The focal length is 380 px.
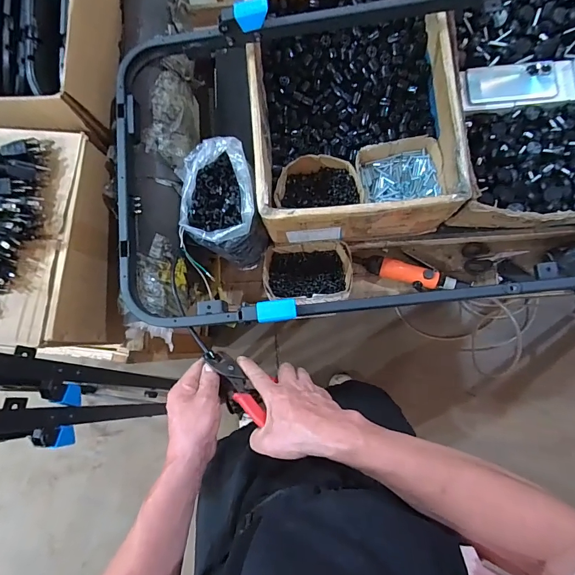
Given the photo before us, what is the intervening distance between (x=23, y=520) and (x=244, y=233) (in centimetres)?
162.9

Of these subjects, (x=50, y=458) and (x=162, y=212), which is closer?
(x=162, y=212)

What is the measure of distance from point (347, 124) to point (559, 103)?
0.403 metres

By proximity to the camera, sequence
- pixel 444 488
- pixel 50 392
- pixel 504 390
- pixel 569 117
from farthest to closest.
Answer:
pixel 504 390 > pixel 569 117 > pixel 50 392 > pixel 444 488

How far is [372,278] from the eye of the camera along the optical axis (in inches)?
31.62

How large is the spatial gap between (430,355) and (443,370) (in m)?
0.070

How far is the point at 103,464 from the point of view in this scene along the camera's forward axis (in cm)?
145.4

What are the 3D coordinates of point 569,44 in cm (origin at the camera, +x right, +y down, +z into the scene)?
(55.1, -47.5, 74.8)

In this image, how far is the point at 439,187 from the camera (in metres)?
0.731

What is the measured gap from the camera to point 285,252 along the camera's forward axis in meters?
0.781

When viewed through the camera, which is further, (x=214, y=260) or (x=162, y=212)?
(x=214, y=260)

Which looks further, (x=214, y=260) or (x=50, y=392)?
(x=214, y=260)

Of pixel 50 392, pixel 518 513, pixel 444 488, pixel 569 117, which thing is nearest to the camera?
pixel 518 513

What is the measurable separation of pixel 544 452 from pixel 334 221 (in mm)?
1034

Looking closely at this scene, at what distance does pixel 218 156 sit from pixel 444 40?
0.432 metres

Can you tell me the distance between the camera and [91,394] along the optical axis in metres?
1.496

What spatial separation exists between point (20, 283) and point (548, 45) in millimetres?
1052

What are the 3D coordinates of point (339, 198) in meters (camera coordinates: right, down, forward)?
(0.101, -0.174, 0.745)

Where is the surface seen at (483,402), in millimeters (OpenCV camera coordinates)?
(682, 401, 1332)

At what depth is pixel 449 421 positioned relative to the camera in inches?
54.33

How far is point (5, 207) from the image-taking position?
1.801 ft

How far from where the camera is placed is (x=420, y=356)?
1443mm

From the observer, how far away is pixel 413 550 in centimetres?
31.4
